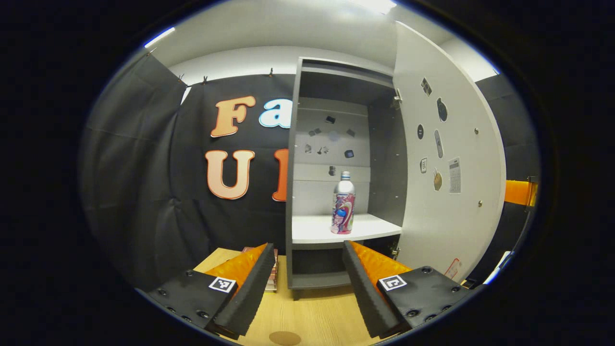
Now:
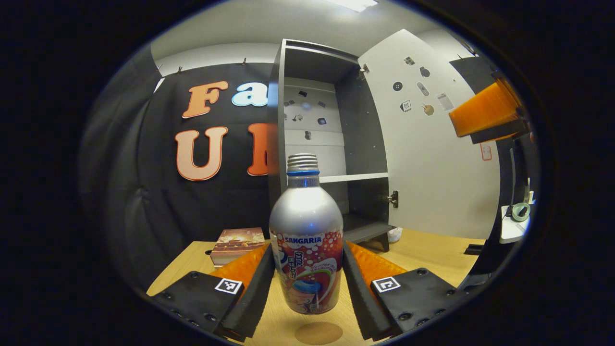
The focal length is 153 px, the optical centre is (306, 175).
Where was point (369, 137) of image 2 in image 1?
[393, 182]
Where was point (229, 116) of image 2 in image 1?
[256, 138]
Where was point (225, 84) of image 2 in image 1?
[252, 100]
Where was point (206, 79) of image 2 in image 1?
[233, 92]
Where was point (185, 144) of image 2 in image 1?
[215, 164]
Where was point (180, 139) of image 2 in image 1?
[210, 158]
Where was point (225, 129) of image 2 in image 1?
[252, 154]
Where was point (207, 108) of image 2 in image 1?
[235, 128]
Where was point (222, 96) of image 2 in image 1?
[249, 115]
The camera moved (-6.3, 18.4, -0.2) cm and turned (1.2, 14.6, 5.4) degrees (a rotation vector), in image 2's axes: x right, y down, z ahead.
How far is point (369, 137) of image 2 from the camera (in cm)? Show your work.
Same point in image 1: (393, 182)
Lens distortion: too large to triangulate
Estimated depth ≈ 53.8 cm
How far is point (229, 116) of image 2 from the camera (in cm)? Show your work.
Same point in image 1: (256, 138)
Lens distortion: too large to triangulate
Estimated depth ≈ 68.6 cm
